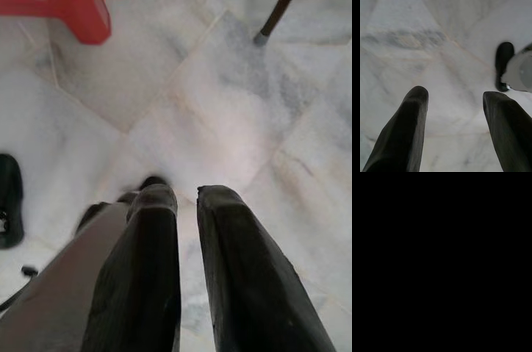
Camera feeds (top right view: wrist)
The image puts the surface at (425, 47) at a depth of 24.2 inches.
As for the marble floor at (401, 46) and the surface at (366, 147), the farther away is the surface at (366, 147).
Out of the surface at (502, 87) and the surface at (487, 95), the one further from the camera is the surface at (502, 87).
From the marble floor at (401, 46) to the surface at (425, 47) it is 4.3 inches.
The surface at (468, 115) appears at a camera distance of 26.3 inches.
Measured point to point, the surface at (431, 68) and the surface at (487, 95) are 21.7 inches apart.
In this image, the depth of the surface at (431, 68) is roughly 25.0 inches.
Looking through the camera, the surface at (485, 81) is about 24.3 inches away.
